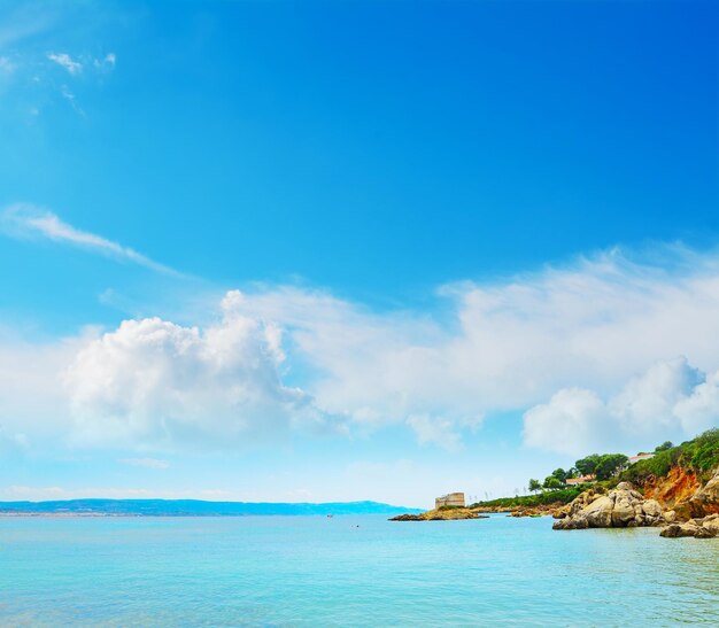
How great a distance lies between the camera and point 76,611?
31047 millimetres

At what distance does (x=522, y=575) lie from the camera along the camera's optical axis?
4147 cm

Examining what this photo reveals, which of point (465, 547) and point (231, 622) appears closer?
point (231, 622)

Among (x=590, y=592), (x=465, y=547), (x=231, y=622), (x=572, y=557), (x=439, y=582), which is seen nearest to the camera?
(x=231, y=622)

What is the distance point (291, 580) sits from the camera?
43.4m

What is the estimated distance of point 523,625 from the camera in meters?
25.1

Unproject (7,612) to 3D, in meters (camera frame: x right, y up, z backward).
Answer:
(-19.05, -16.16, -30.83)

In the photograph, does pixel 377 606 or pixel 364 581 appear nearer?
pixel 377 606

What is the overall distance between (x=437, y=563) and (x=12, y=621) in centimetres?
3617

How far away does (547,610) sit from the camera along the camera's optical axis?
92.1 feet

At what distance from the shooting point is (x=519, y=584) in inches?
1453

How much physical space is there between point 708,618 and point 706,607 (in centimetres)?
231

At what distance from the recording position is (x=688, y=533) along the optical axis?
199 feet

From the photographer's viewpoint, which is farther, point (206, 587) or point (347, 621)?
point (206, 587)

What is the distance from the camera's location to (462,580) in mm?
40219

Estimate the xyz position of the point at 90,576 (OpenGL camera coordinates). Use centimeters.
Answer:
(-2243, -2190, -4744)

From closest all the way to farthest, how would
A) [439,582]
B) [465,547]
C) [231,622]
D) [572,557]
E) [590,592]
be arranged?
[231,622] → [590,592] → [439,582] → [572,557] → [465,547]

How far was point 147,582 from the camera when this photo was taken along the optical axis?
43.0 metres

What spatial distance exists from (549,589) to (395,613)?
11141 millimetres

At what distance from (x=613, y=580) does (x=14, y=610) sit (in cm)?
3554

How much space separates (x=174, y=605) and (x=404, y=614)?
1345cm

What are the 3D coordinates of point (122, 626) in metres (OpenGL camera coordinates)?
(-11.16, -14.70, -26.80)

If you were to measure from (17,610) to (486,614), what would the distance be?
25486mm
